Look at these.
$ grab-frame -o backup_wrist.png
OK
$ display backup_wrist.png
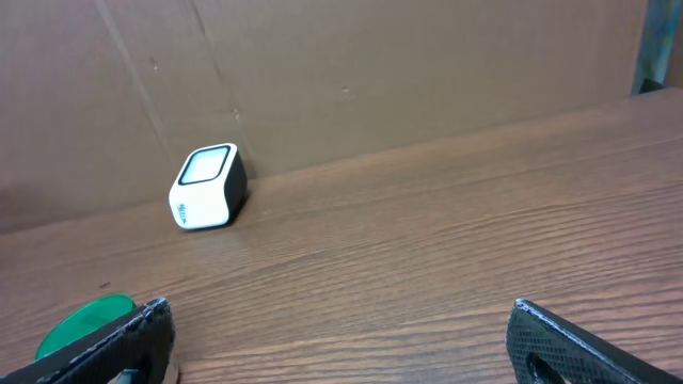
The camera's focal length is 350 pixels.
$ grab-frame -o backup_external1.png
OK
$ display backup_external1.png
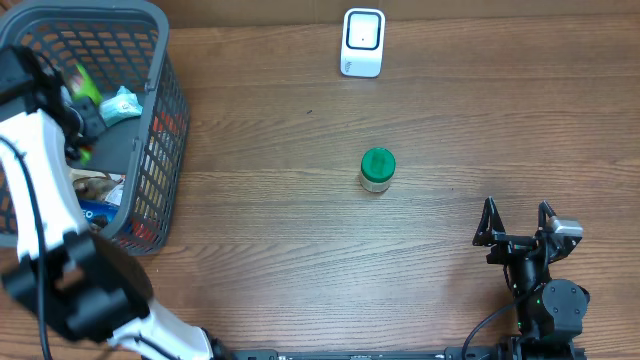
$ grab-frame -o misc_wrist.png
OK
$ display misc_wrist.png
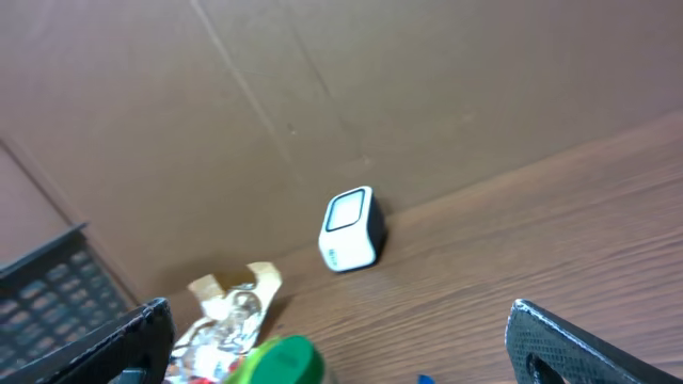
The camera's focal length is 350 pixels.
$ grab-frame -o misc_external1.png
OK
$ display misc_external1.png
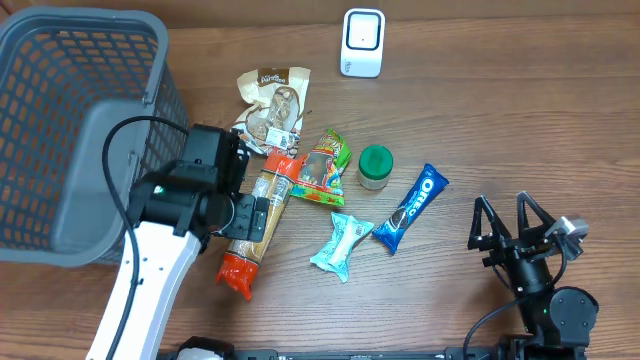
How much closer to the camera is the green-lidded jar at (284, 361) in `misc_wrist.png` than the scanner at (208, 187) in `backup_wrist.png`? 17.9 cm.
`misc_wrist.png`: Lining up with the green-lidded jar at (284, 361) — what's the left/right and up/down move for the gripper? Left: 5.0 cm and down: 19.8 cm.
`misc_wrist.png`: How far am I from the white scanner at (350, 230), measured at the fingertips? 44.0 cm.
